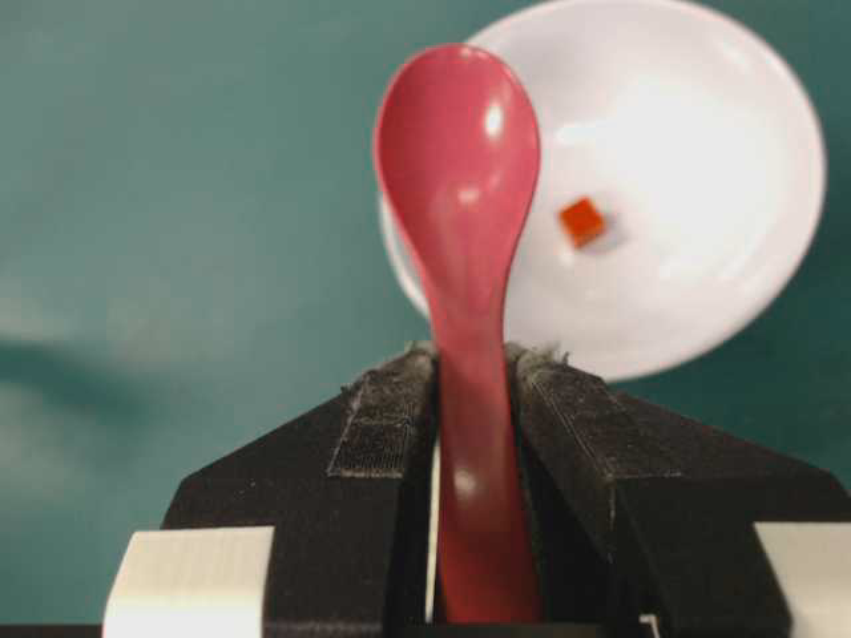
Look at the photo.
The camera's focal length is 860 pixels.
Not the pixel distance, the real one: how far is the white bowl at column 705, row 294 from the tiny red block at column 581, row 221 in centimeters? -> Around 5.8 cm.
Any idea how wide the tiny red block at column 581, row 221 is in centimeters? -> Around 1.5 cm.
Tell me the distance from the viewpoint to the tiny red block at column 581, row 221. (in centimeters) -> Around 34.5 cm.
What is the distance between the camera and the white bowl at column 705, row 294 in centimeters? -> Around 31.6 cm.
